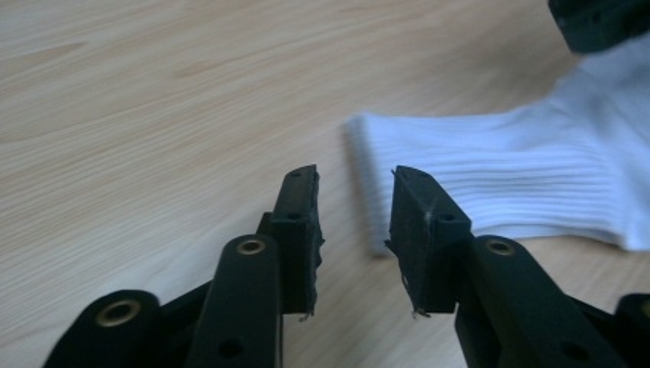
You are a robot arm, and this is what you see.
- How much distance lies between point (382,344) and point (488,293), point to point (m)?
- The distance of point (382,344) from point (488,293) is about 0.078 m.
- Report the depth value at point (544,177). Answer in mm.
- From the lens, point (544,177) is about 154 mm away.
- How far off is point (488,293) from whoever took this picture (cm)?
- From where the picture was taken, point (488,293) is about 6.2 cm away.
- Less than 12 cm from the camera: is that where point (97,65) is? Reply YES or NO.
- NO.
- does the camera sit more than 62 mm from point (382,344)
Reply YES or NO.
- YES.
